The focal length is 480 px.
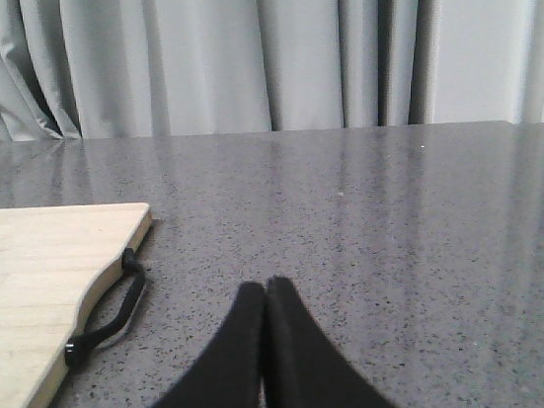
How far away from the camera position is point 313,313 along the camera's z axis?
0.974ft

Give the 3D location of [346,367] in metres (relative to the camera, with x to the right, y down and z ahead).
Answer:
(0.012, 0.026, 0.078)

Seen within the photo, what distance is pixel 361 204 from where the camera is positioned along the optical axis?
44.9 cm

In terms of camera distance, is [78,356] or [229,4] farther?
[229,4]

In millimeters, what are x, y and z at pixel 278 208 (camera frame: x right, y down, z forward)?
(6, 5, 452)

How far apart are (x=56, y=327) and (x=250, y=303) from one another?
0.204 metres

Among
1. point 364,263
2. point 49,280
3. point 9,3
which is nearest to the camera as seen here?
point 49,280

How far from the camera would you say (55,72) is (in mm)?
703

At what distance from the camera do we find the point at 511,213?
0.417 meters

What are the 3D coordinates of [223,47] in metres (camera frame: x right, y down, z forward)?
(-0.070, -0.226, 0.692)

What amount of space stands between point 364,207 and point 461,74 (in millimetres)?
381

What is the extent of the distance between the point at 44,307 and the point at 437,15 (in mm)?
628

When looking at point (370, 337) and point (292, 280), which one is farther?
point (292, 280)

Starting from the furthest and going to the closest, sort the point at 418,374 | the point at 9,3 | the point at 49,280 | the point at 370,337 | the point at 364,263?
1. the point at 9,3
2. the point at 364,263
3. the point at 49,280
4. the point at 370,337
5. the point at 418,374

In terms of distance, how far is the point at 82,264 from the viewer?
32.8cm

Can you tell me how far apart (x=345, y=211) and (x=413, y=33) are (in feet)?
1.283

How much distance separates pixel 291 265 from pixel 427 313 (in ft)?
0.330

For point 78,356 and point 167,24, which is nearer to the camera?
point 78,356

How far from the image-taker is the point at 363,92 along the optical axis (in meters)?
0.723

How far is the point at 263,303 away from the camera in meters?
0.100

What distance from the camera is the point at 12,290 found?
301 mm

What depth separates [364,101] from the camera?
729mm

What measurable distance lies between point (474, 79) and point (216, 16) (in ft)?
1.269
